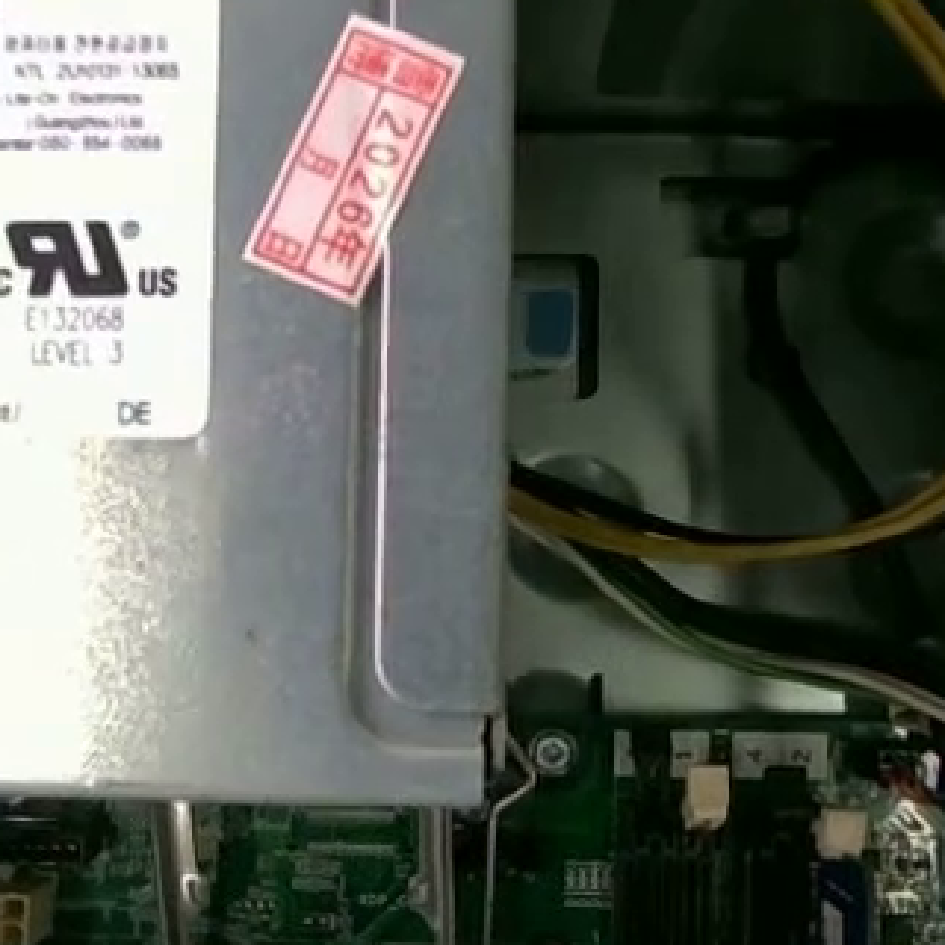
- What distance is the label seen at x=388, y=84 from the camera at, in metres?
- 0.064 metres
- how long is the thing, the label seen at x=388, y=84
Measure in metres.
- 0.015 metres
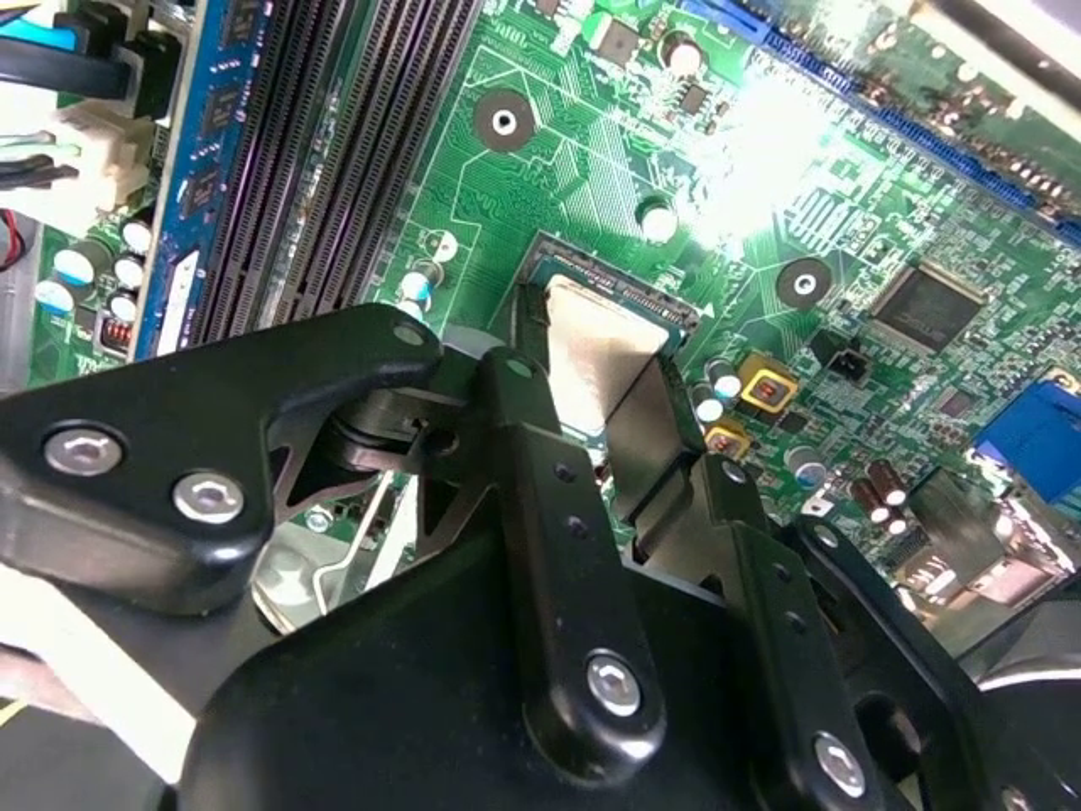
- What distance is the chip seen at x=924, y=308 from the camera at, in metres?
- 0.153 metres
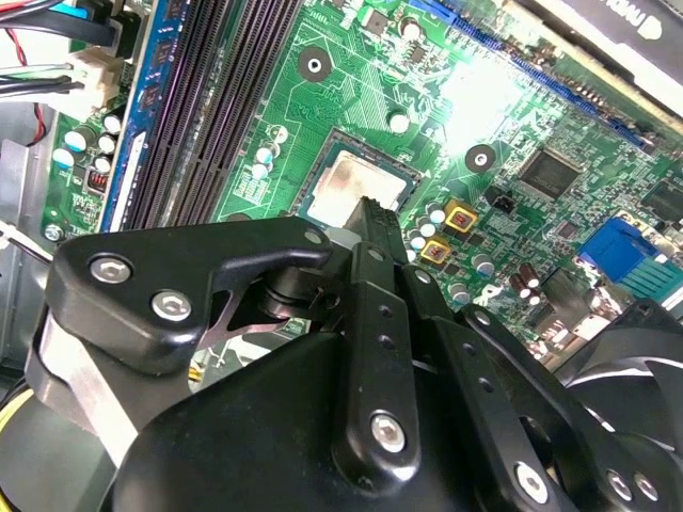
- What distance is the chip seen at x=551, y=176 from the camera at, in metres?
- 0.174 metres
